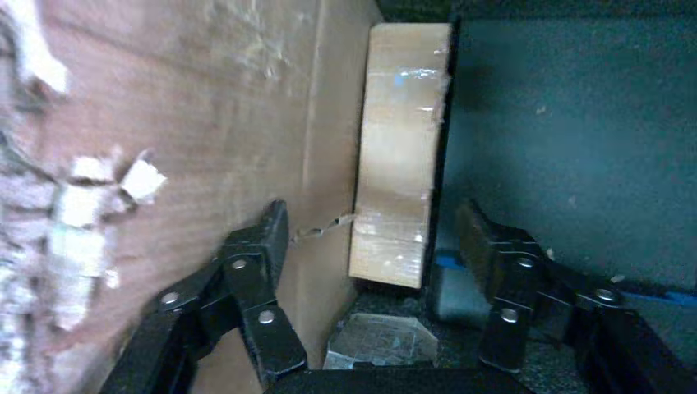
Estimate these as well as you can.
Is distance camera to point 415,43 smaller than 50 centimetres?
Yes
